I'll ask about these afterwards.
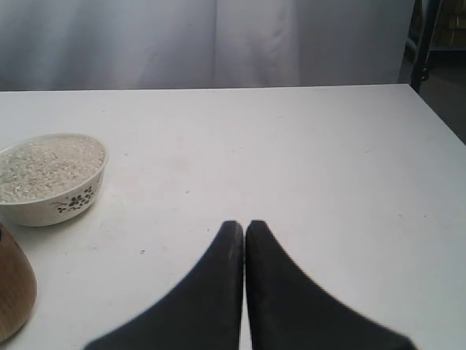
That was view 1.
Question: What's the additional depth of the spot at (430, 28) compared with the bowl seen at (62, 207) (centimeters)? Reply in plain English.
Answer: It's 48.8cm farther away.

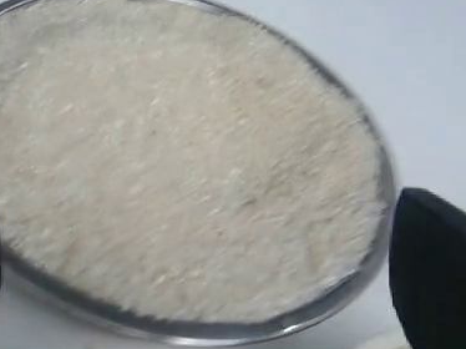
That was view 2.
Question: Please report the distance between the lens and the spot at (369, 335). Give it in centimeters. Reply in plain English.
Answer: The spot at (369, 335) sits about 29.8cm away.

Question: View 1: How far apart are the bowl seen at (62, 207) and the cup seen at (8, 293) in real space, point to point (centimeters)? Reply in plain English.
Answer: It's about 10.3cm.

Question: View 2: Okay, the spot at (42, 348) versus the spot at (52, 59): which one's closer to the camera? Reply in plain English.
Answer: The spot at (42, 348) is nearer the lens.

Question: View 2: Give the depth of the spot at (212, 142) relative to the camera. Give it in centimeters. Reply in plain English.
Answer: Approximately 31.9cm.

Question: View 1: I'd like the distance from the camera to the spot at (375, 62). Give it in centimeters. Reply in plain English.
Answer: Estimated at 80.6cm.

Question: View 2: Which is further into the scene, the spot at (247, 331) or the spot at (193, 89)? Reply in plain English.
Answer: The spot at (193, 89) is further.

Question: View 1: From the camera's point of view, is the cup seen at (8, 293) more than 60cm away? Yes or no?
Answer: No

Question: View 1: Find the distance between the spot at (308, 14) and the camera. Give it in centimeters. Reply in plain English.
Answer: Approximately 76.0cm.

